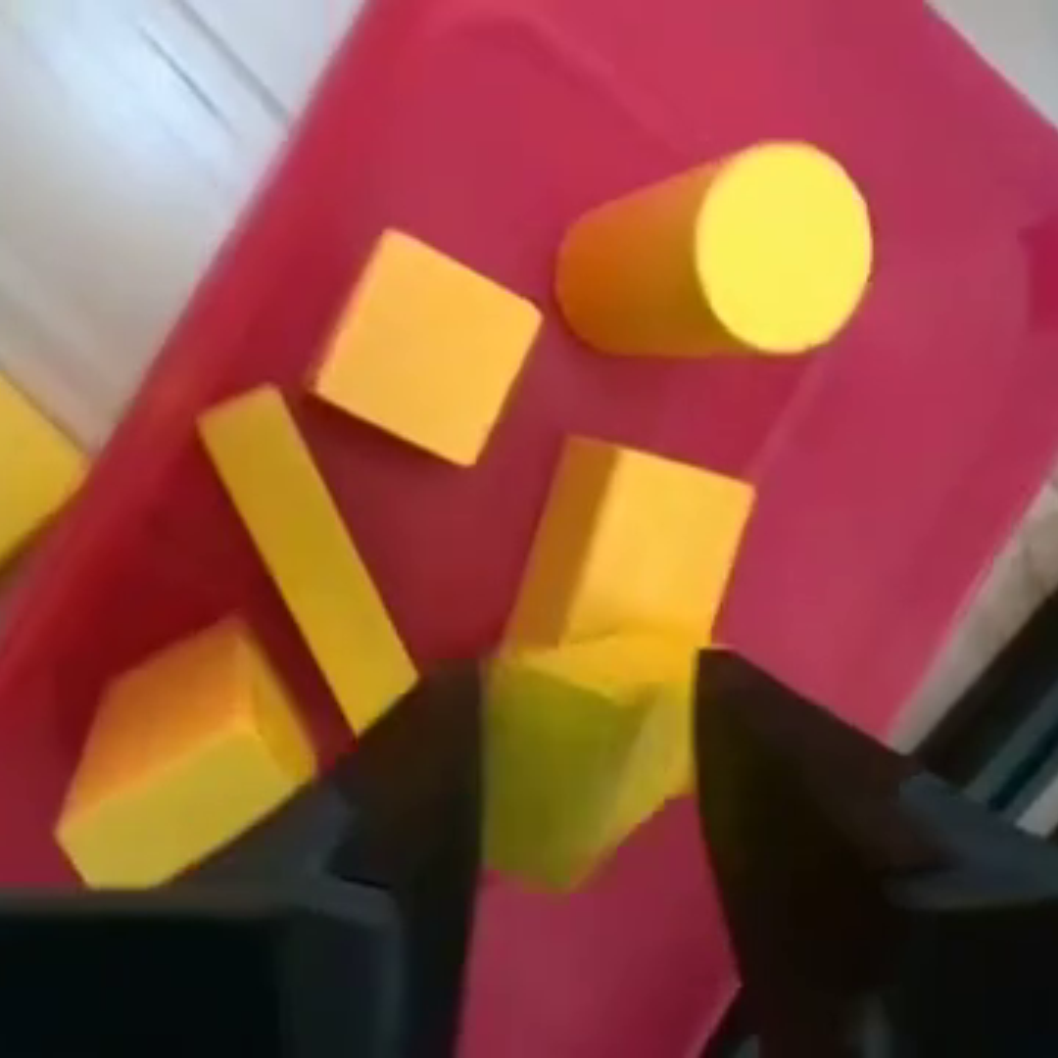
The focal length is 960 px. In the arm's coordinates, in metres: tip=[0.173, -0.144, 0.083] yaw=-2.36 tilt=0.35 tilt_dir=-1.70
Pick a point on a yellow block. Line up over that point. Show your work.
Yellow block: pixel (568, 759)
Spot straight below the gripper: (584, 695)
Gap right in the picture ~ -0.004 m
Gap up in the picture ~ -0.006 m
Picture right, in the arm's axes = (cos(yaw), sin(yaw)) = (cos(-2.36), sin(-2.36)) = (-0.710, -0.704)
Picture up, in the arm's axes = (-sin(yaw), cos(yaw)) = (0.704, -0.710)
Move = gap right * picture right + gap up * picture up = -0.004 * (-0.710, -0.704) + (-0.006) * (0.704, -0.710) = (-0.001, 0.007) m
New position = tip + move = (0.173, -0.144) + (-0.001, 0.007) = (0.172, -0.137) m
Length of the move = sqrt((-0.001)**2 + 0.007**2) = 0.007 m
Lined up before moving (within 0.02 m)? 0.007 < 0.02, so yes
